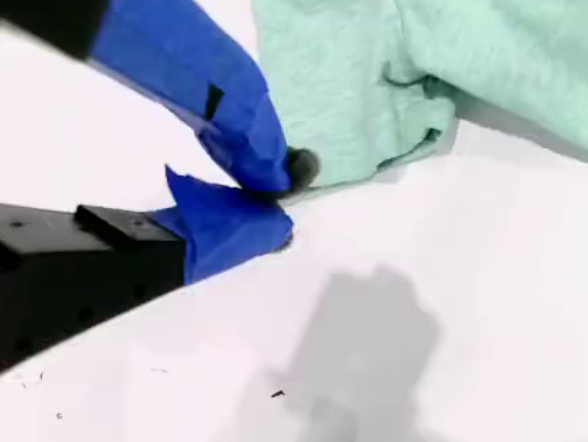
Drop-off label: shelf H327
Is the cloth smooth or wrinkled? Wrinkled, with some folds
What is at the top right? Mint green fabric
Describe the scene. A black gripper with blue-wrapped fingertips reaches in from the left, at the edge of a piece of mint green cloth. The cloth lies on a white surface. A grey shadow falls across the lower part of the surface, along with a few small dark specks.
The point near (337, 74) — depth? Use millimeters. 171
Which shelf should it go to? H327
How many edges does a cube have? A cube has twelve edges.
